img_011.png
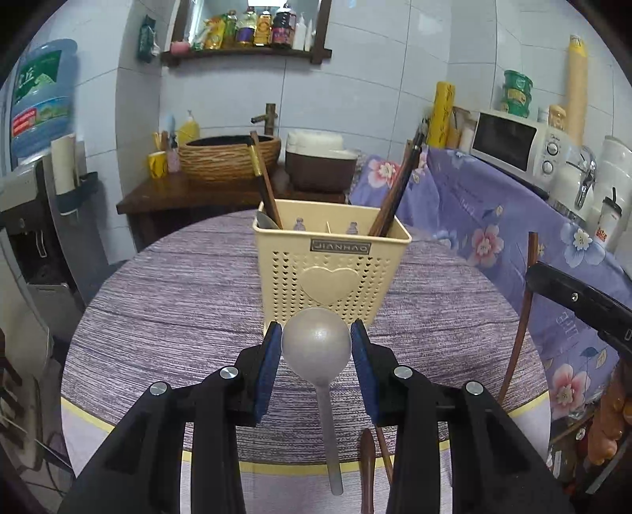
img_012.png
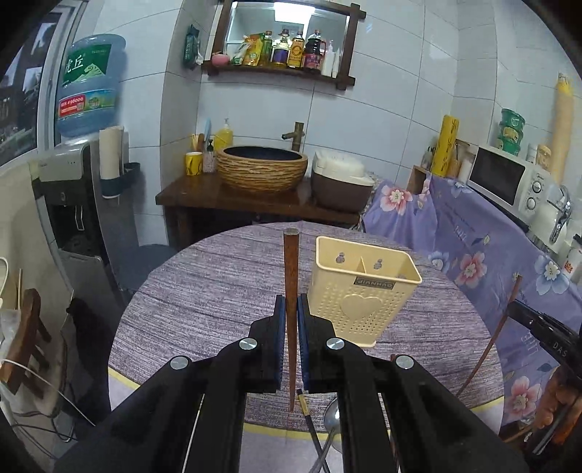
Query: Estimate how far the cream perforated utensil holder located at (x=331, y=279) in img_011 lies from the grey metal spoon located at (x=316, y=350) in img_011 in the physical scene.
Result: The vector from the grey metal spoon located at (x=316, y=350) in img_011 to the cream perforated utensil holder located at (x=331, y=279) in img_011 has a length of 4.7 in.
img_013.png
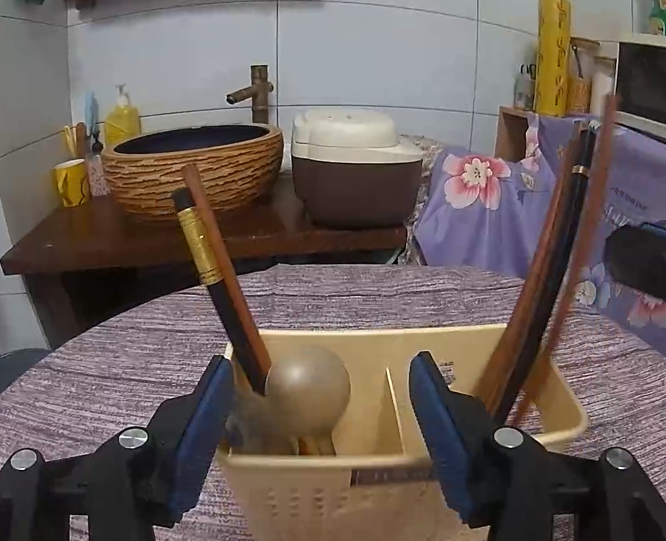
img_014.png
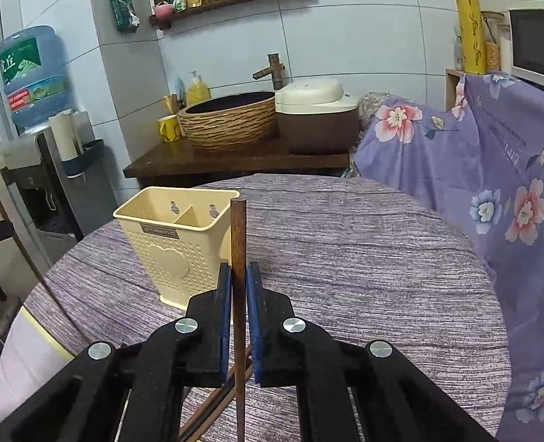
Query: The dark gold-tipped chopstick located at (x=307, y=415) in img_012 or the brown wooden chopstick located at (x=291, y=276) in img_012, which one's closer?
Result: For the brown wooden chopstick located at (x=291, y=276) in img_012 versus the dark gold-tipped chopstick located at (x=307, y=415) in img_012, closer to the camera is the brown wooden chopstick.
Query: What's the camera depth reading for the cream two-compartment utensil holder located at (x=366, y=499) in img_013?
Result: Measured from the camera, the cream two-compartment utensil holder located at (x=366, y=499) in img_013 is 5.1 in away.
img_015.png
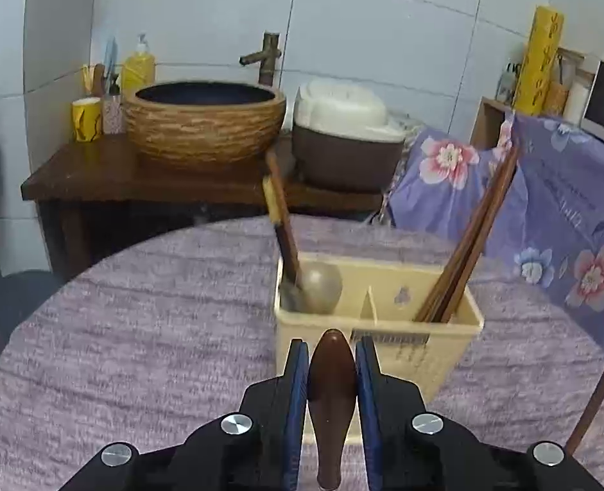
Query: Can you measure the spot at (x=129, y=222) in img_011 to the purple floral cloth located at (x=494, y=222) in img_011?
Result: The purple floral cloth located at (x=494, y=222) in img_011 lies at a distance from the spot at (x=129, y=222) in img_011 of about 50.8 in.
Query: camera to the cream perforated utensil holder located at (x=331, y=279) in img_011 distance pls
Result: In camera coordinates, the cream perforated utensil holder located at (x=331, y=279) in img_011 has a depth of 8.9 in.
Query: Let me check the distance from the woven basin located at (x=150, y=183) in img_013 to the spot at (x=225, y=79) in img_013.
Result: A string stretched from the woven basin located at (x=150, y=183) in img_013 to the spot at (x=225, y=79) in img_013 would measure 18.6 in.
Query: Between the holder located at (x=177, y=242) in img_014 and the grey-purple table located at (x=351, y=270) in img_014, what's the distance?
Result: The straight-line distance between the holder located at (x=177, y=242) in img_014 and the grey-purple table located at (x=351, y=270) in img_014 is 9.4 in.
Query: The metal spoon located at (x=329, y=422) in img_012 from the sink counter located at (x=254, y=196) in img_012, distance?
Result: Going straight from the metal spoon located at (x=329, y=422) in img_012 to the sink counter located at (x=254, y=196) in img_012 covers 28.9 in.
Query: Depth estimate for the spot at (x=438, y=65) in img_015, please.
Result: The range from the camera to the spot at (x=438, y=65) in img_015 is 44.1 in.
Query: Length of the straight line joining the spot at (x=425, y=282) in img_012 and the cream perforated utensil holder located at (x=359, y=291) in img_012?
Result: The estimated distance from the cream perforated utensil holder located at (x=359, y=291) in img_012 to the spot at (x=425, y=282) in img_012 is 13.4 in.
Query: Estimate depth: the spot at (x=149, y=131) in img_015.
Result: The spot at (x=149, y=131) in img_015 is at a depth of 28.8 in.
